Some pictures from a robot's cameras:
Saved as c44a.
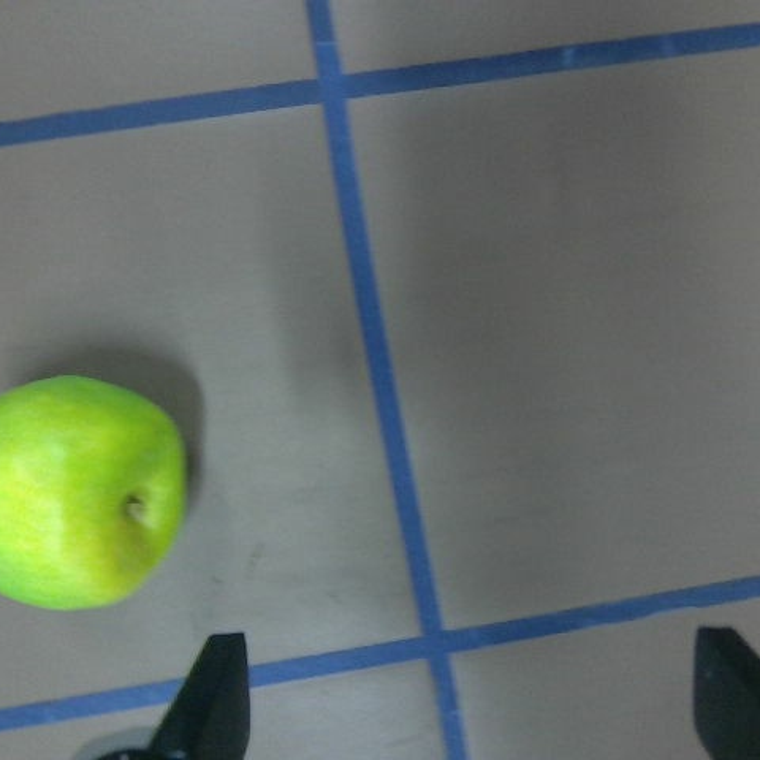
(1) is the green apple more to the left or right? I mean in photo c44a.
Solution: left
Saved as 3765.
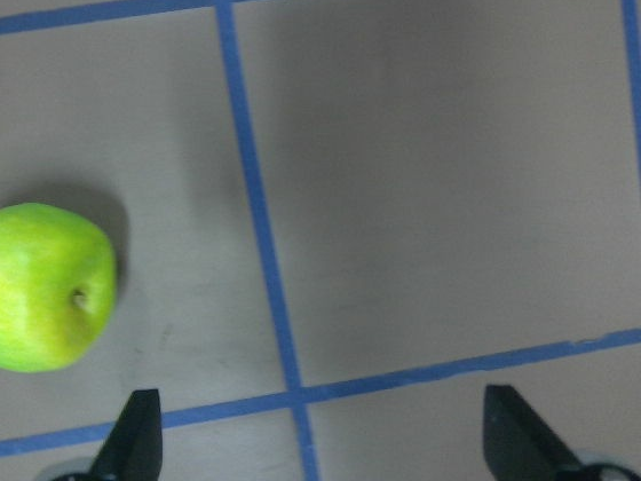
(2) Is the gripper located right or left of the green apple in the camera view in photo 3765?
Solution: right
